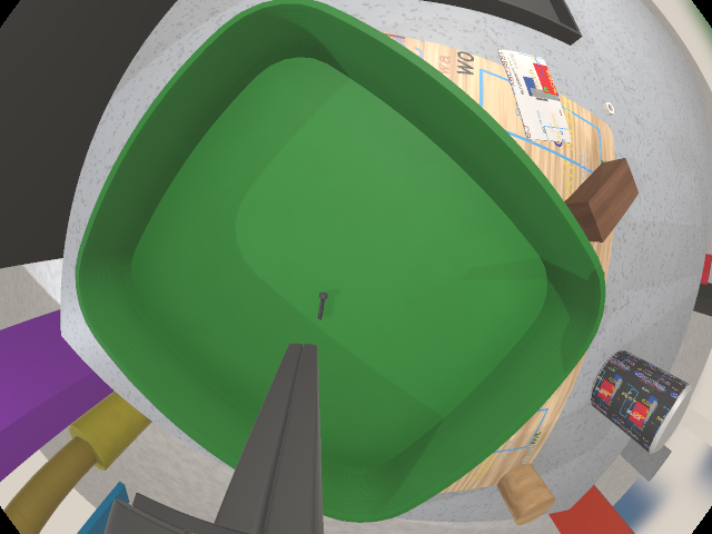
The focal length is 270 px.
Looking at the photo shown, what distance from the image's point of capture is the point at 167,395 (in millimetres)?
130

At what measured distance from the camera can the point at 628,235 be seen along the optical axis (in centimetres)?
16.9

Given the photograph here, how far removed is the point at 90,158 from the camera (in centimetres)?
15.5

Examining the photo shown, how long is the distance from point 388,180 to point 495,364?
157mm

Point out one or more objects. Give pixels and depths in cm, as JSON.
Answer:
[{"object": "nut", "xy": [607, 108], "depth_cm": 14.5}, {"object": "can", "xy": [619, 392], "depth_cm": 14.8}, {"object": "card", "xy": [535, 97], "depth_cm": 15.2}, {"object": "block", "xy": [603, 199], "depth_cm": 13.4}, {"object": "bolt", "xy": [323, 298], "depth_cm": 16.4}, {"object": "cylinder", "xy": [525, 494], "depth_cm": 16.0}]

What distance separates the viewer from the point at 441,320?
0.172 meters

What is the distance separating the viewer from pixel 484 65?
150mm

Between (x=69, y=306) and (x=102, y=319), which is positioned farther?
(x=69, y=306)

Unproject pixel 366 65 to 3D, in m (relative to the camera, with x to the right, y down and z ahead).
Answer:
(0.006, -0.116, 0.123)

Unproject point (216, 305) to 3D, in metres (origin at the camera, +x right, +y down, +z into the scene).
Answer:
(-0.098, 0.027, 0.169)

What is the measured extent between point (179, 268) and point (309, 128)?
0.442 ft

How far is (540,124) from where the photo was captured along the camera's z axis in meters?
0.155

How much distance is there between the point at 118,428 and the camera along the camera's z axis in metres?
0.244

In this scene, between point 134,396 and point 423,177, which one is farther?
point 134,396

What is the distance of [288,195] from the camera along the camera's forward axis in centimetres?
16.1

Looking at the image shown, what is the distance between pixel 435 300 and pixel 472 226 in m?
0.055

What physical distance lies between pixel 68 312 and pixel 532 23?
57.3 cm

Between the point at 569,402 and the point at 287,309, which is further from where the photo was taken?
the point at 569,402
